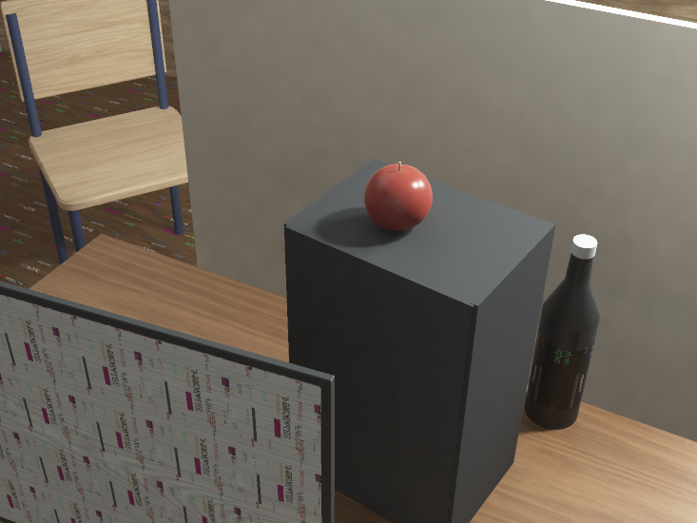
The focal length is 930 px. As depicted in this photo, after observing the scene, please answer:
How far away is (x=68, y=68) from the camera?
8.504 feet

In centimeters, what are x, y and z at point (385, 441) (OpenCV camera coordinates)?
(4.4, 21.6, 110.8)

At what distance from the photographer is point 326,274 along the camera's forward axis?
102.1cm

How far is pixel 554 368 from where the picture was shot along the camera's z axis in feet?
4.107

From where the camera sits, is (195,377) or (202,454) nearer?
(195,377)

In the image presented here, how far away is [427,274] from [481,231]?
0.334 ft

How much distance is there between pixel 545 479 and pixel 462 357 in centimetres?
37.5

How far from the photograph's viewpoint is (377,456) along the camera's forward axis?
1132 mm

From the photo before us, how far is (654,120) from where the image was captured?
54.19 inches

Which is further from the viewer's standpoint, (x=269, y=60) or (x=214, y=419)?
(x=269, y=60)

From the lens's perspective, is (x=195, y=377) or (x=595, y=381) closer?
(x=195, y=377)

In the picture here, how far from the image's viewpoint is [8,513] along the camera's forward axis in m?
1.056

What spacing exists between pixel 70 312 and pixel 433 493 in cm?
51.0

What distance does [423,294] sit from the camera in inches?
37.26

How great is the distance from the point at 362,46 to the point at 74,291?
2.080ft

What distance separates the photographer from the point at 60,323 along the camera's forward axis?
2.686ft

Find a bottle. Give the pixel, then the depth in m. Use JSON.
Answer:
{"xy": [564, 343], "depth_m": 1.222}

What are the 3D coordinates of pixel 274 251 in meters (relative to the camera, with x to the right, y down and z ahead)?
(-0.153, -0.021, 1.912)
